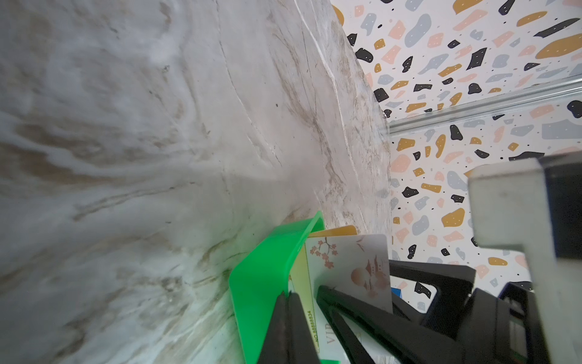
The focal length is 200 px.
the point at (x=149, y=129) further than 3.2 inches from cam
yep
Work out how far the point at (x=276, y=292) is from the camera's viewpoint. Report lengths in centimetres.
9.8
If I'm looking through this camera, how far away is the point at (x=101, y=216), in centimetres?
9.0
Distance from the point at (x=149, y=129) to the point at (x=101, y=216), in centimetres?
4.5
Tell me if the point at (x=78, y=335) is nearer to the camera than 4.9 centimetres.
nope
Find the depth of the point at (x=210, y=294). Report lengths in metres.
0.129
